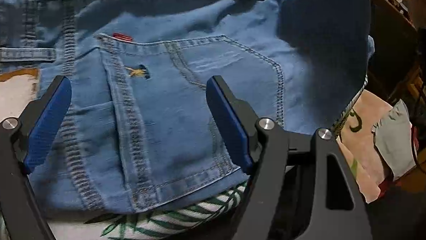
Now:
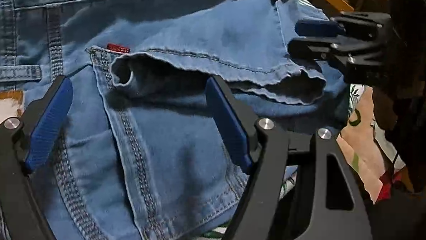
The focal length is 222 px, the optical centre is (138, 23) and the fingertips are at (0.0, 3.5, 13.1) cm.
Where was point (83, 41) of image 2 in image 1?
[93, 29]
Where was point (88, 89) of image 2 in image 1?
[95, 68]
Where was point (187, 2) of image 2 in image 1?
[186, 0]
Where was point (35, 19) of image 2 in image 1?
[53, 8]
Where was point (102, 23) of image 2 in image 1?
[110, 15]
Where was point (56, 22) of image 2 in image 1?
[71, 12]
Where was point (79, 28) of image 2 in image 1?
[90, 18]
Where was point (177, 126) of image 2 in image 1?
[171, 105]
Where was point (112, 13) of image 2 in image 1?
[120, 7]
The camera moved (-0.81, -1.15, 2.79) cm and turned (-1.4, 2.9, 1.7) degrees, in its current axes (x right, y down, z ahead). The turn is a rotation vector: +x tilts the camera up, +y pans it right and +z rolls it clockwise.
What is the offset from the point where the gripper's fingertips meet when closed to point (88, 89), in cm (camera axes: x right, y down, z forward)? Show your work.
Same point in image 1: (95, 68)
Lens distortion: small
Without the rotation = (95, 68) rotated by (1.4, -2.9, -1.7) degrees = (85, 64)
Disparity in y = 64 - 89 = -25 px
Pixels from centre = 64 - 23 = 41 px
Depth = (focal length * move down - pixels from centre * move ahead) / disparity = (222 * (-1.15) - 41 * 2.79) / (-25) = (-255.3 - 114.39) / (-25) = -369.69 / (-25) = 14.8 cm
Right of the camera: about -3.6 cm
Down from the camera: about 4.6 cm
Offset = (right, down, depth) - fingertips = (-3.6, 4.6, 14.8) - (0.0, 3.5, 13.1) = (-3.6, 1.1, 1.7) cm
Between the fingers? maybe
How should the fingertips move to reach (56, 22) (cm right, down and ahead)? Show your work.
Same point in image 1: (71, 12)
Lens distortion: too large to triangulate
Estimated depth: about 16.5 cm
Right of the camera: about -6.5 cm
Down from the camera: about 0.0 cm
Offset = (right, down, depth) - fingertips = (-6.5, 0.0, 16.5) - (0.0, 3.5, 13.1) = (-6.5, -3.5, 3.4) cm
Between the fingers? no
